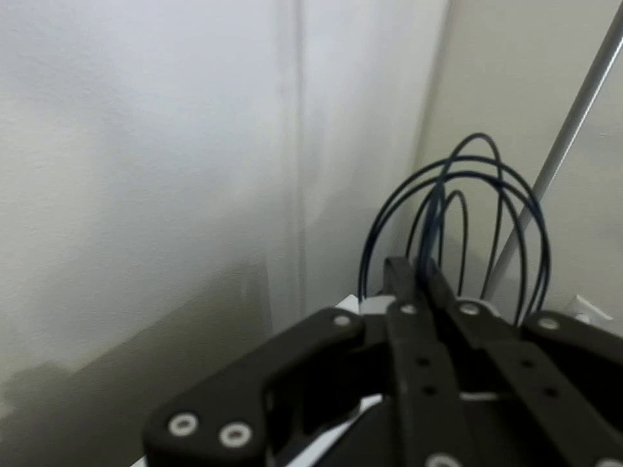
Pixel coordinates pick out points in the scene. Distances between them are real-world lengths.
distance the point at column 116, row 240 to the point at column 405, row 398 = 22.9 in
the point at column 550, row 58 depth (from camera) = 28.3 in
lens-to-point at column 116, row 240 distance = 23.9 in
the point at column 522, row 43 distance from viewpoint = 29.2 in
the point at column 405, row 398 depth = 3.3 in
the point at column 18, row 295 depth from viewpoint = 21.8 in
